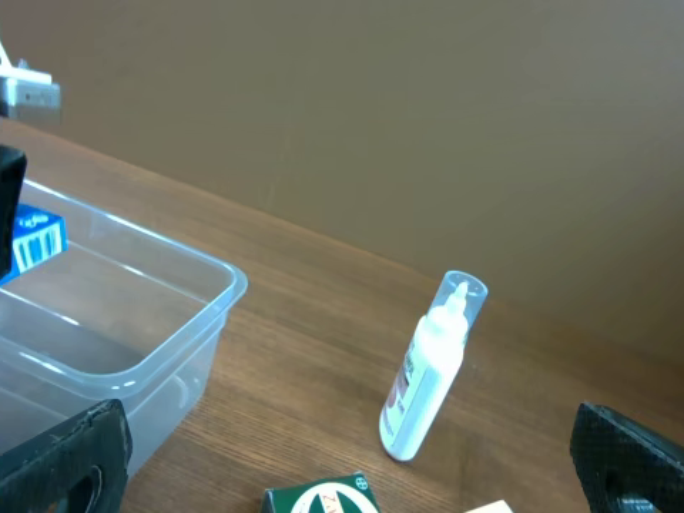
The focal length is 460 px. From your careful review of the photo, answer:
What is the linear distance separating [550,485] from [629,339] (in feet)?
1.132

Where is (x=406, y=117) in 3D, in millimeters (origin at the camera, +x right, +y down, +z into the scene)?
(79, -167, 550)

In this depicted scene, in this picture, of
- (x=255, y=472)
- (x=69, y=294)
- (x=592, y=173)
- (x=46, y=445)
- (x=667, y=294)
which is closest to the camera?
(x=46, y=445)

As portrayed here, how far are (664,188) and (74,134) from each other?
0.775 metres

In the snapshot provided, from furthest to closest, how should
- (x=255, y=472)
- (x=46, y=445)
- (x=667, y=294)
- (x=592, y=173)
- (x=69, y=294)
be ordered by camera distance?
(x=667, y=294)
(x=592, y=173)
(x=69, y=294)
(x=255, y=472)
(x=46, y=445)

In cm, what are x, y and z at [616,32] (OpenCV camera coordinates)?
(28.6, -23.4, 46.4)

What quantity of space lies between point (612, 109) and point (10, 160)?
54.6 cm

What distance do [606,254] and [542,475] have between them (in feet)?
1.056

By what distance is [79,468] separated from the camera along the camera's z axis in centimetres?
7.9

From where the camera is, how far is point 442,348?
294 millimetres

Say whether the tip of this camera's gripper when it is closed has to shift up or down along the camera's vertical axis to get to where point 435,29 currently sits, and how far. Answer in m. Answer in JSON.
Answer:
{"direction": "up", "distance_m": 0.286}

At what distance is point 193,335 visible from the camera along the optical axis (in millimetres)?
244

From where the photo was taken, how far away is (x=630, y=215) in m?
0.537

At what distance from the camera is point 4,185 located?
0.841 feet

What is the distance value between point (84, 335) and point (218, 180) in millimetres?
335

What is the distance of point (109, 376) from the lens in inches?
8.19

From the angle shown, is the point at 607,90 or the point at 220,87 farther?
the point at 220,87

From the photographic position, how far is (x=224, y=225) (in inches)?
22.88

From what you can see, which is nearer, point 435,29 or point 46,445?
point 46,445

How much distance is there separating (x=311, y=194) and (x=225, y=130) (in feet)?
0.456

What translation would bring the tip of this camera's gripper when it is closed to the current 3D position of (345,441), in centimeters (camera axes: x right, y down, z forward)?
(-0.1, 9.9, 24.1)

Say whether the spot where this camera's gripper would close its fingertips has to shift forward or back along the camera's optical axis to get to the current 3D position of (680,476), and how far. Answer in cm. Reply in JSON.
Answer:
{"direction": "back", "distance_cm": 3.1}

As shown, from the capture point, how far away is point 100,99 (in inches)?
25.08

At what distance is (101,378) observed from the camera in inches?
8.12

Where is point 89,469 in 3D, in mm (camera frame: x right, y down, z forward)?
(-44, 37, 82)

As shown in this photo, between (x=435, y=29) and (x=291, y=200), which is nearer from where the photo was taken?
(x=435, y=29)

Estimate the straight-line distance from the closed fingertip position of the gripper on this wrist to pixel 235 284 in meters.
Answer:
0.207
